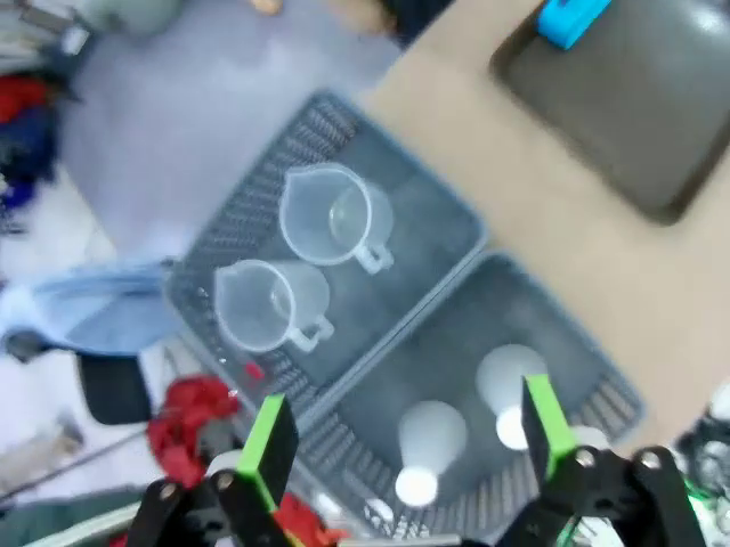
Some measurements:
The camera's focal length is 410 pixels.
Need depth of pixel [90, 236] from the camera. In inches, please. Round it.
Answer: 75 in
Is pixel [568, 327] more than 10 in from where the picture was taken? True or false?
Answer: True
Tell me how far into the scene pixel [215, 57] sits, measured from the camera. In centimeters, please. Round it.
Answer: 161 cm
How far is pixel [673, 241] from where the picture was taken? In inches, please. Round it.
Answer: 16 in
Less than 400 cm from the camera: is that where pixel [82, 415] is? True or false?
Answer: True
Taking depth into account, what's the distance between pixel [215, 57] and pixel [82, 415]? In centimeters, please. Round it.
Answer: 219 cm
